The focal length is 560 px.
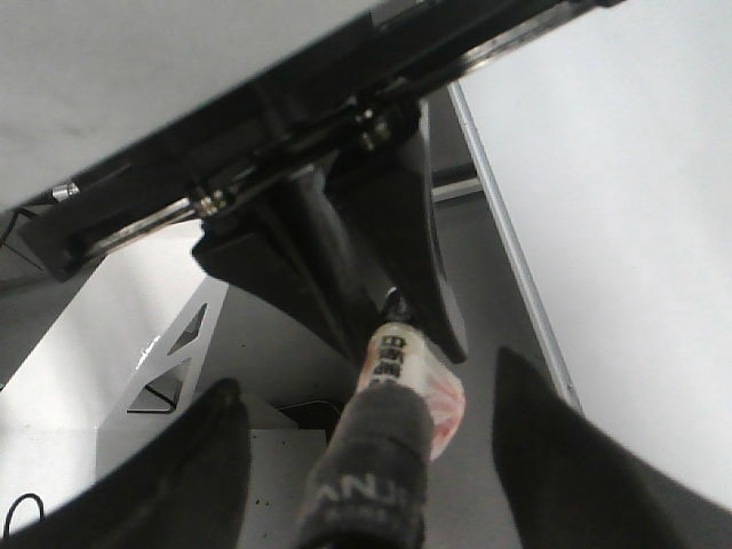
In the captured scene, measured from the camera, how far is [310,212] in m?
0.141

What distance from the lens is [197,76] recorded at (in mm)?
80

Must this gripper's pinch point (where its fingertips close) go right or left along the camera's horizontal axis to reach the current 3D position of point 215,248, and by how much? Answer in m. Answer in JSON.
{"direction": "left", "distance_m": 0.040}

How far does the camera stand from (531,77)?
491 mm

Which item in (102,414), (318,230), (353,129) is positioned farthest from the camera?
(102,414)

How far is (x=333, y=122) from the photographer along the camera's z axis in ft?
0.403

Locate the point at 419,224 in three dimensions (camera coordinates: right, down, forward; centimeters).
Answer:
(1.4, -0.9, 14.1)

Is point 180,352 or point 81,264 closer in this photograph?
point 81,264

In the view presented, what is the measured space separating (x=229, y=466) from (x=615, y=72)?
40.8 centimetres

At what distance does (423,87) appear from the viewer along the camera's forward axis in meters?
0.119

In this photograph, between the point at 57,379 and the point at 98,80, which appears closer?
the point at 98,80

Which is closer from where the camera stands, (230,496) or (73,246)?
(230,496)

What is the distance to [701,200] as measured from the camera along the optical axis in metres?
0.353

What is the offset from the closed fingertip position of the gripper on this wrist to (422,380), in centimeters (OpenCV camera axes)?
(1.2, -0.3, 2.1)

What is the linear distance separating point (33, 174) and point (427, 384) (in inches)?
3.72

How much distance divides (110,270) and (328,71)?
0.439m

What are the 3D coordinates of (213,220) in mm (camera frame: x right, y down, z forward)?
(-36, -10, 136)

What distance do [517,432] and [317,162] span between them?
0.234 ft

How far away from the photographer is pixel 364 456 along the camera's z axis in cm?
8.8

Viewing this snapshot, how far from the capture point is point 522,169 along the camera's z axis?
502mm

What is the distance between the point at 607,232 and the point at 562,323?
8.2cm

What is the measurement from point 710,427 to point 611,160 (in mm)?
189

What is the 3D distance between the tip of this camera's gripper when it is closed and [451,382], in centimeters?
3.8

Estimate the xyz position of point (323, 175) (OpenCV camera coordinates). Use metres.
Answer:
(-0.010, -0.021, 0.138)

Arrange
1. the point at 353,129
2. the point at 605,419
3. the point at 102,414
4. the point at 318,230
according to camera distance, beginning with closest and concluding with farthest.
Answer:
the point at 353,129, the point at 318,230, the point at 605,419, the point at 102,414

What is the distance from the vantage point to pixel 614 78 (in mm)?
409

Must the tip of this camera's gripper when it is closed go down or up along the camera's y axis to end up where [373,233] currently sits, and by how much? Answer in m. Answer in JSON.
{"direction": "up", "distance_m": 0.039}
